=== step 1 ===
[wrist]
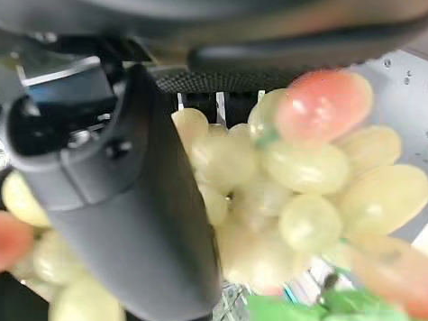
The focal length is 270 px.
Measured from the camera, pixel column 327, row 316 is 10.0 cm away.
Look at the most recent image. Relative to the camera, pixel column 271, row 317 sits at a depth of 11.1 cm.
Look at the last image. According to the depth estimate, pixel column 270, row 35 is 4.8 cm from the camera.
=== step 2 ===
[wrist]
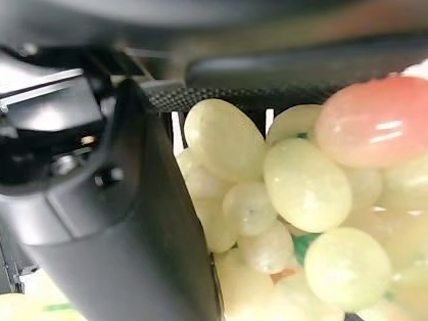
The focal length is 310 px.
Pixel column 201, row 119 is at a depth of 9.1 cm.
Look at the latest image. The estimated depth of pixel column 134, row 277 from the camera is 5.7 cm.
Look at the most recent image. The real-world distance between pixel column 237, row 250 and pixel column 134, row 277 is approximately 4.6 cm.
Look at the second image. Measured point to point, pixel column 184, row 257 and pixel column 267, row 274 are 4.1 cm apart.
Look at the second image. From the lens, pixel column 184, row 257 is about 6.5 cm away.
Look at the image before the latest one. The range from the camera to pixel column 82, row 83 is 5.0 cm.
